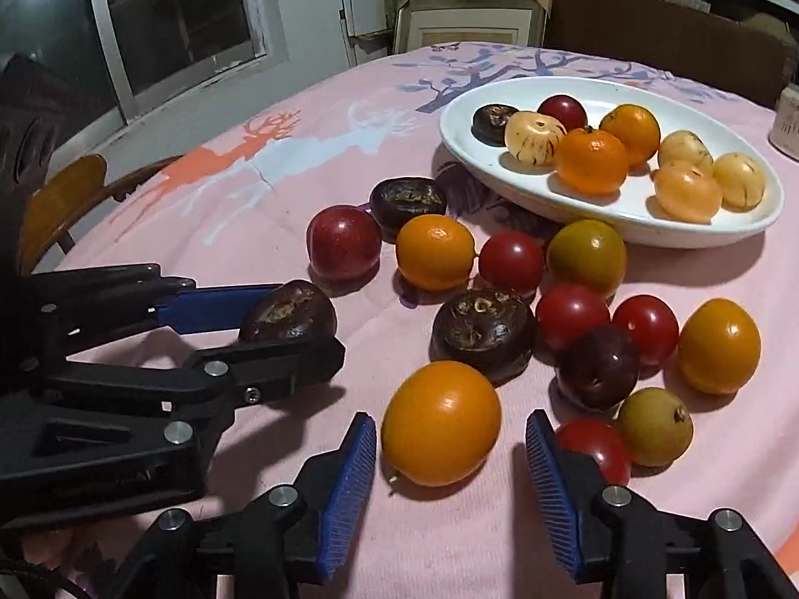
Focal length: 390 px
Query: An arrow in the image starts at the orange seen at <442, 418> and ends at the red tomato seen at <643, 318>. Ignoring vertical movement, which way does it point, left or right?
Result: right
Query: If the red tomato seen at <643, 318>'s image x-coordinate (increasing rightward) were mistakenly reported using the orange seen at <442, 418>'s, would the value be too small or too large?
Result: too small
